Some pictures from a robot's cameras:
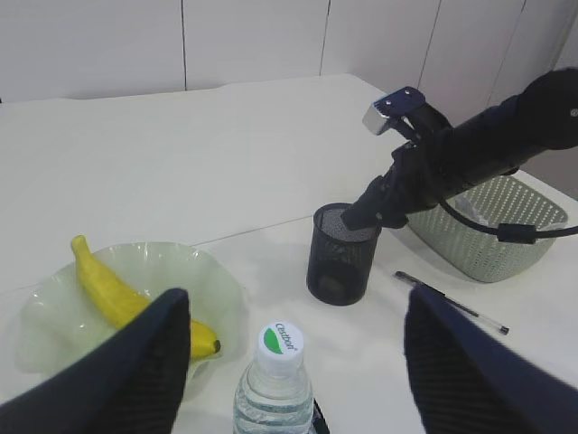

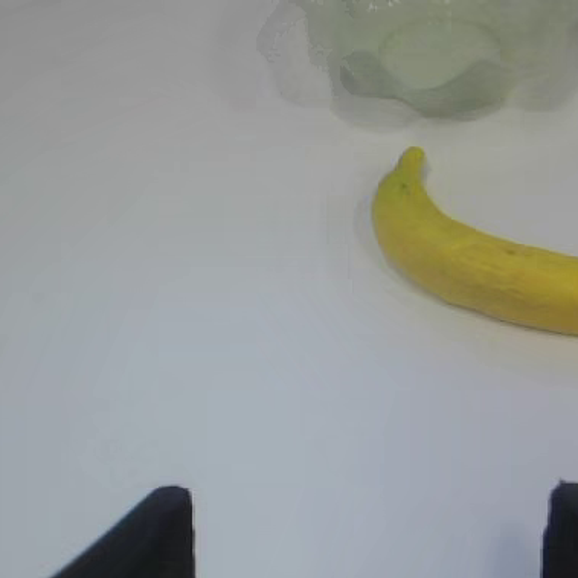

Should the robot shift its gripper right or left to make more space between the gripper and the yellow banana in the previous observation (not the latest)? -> Right.
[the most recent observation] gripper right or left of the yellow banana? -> Left.
